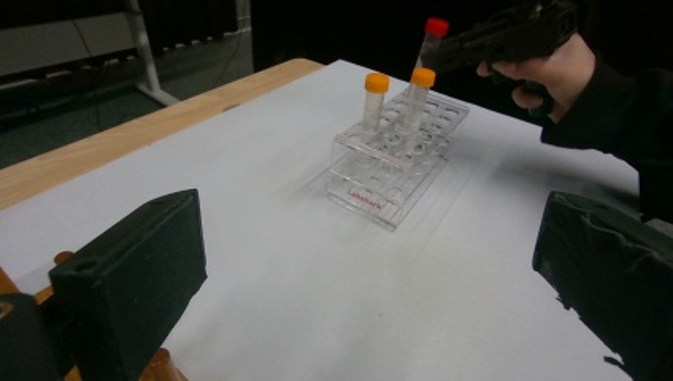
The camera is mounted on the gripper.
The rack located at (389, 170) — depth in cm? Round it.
32 cm, roughly.

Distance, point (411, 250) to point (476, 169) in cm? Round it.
It comes to 17 cm.

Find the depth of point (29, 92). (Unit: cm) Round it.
It's roughly 166 cm from the lens.

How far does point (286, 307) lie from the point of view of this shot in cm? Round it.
The camera is 26 cm from point (286, 307).

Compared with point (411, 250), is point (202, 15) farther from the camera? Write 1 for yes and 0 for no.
1

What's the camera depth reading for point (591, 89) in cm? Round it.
33 cm from the camera.

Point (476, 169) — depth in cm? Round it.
Depth: 42 cm.

